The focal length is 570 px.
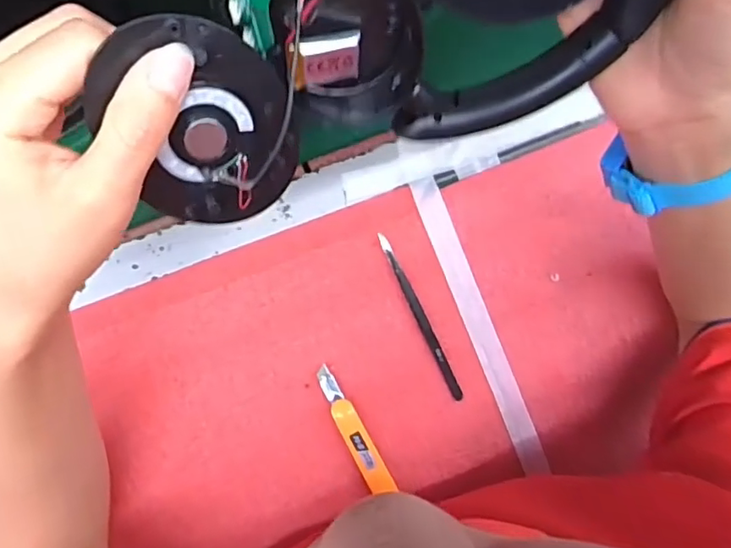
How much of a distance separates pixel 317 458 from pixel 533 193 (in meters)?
0.253

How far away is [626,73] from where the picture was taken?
23.5 cm

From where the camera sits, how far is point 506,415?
424mm

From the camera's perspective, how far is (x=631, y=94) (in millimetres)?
236

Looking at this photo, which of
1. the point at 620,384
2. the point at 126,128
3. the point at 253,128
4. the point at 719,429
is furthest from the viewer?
the point at 620,384

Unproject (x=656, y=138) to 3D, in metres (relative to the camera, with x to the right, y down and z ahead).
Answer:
(0.125, -0.059, 0.242)

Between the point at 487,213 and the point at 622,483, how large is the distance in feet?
0.669

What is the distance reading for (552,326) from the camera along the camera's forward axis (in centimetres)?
42.8

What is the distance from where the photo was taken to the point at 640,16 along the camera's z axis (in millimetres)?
220

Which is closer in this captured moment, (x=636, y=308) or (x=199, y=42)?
(x=199, y=42)

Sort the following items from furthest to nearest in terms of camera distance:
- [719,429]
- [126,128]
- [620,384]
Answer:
[620,384] > [719,429] > [126,128]

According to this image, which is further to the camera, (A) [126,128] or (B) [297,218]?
(B) [297,218]

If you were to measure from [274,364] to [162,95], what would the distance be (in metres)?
0.253

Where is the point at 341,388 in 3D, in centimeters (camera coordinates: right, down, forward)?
(-1.7, 8.3, 41.3)

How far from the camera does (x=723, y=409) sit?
0.303m

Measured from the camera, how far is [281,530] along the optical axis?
1.347 ft

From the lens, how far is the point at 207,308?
40.7 centimetres

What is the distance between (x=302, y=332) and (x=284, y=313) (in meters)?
0.019

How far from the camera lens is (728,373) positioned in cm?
31.3

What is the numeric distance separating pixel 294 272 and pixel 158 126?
225 mm

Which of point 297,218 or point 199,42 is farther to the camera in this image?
point 297,218

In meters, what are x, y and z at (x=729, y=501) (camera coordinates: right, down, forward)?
(0.168, 0.105, 0.258)

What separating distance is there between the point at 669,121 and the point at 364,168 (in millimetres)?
231
